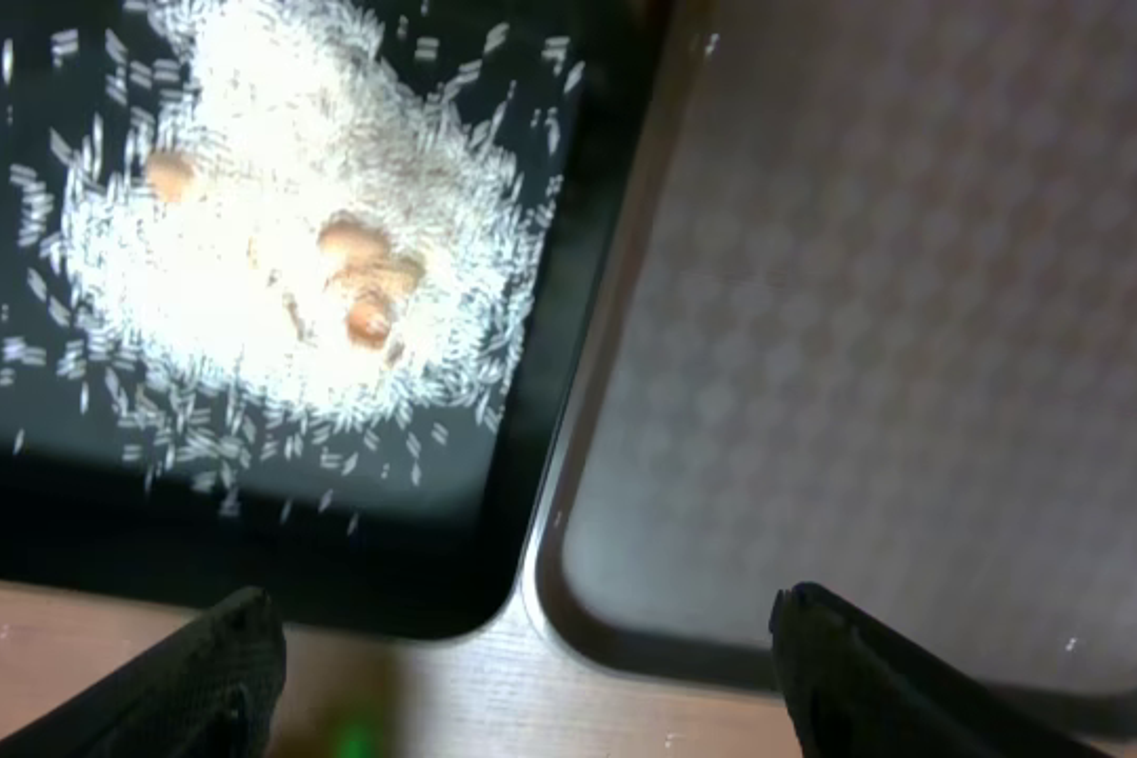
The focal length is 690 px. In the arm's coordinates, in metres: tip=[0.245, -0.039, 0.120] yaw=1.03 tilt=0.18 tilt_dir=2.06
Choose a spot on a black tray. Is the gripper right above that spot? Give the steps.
Black tray: pixel (47, 519)
Going straight down, the gripper lands at: (482, 367)
Gap right in the image ≈ -0.134 m
Gap up in the image ≈ -0.044 m
Image right, in the arm's axes = (cos(yaw), sin(yaw)) = (cos(1.03), sin(1.03)) = (0.515, 0.857)
Image up, in the arm's axes = (-sin(yaw), cos(yaw)) = (-0.857, 0.515)
Move = gap right × image right + gap up × image up = -0.134 × (0.515, 0.857) + (-0.044) × (-0.857, 0.515) = (-0.031, -0.137) m
Target = tip + move = (0.245, -0.039) + (-0.031, -0.137) = (0.214, -0.176) m
Distance to move = √((-0.031)² + (-0.137)²) = 0.140 m
Lined up (within 0.02 m)? 0.140 ≥ 0.02, so no
